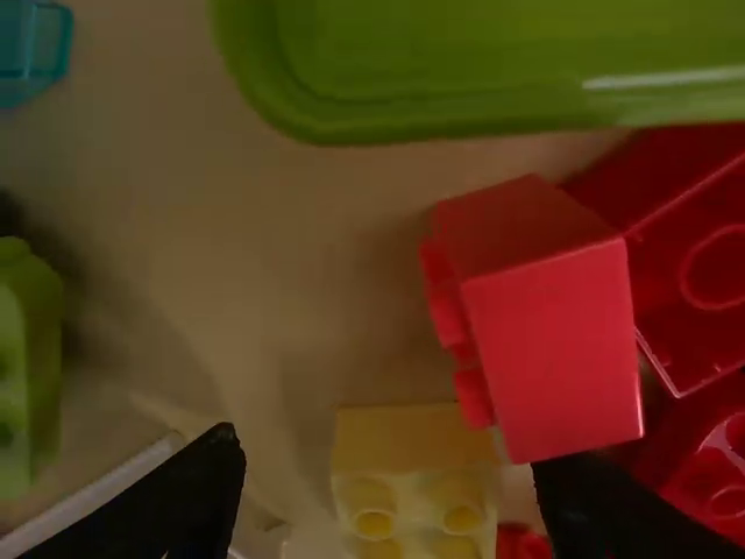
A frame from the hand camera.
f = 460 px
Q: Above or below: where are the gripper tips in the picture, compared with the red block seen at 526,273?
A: Below.
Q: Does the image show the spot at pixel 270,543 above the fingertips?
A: No.
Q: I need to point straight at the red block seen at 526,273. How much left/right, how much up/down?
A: Right by 1.6 centimetres; up by 5.1 centimetres.
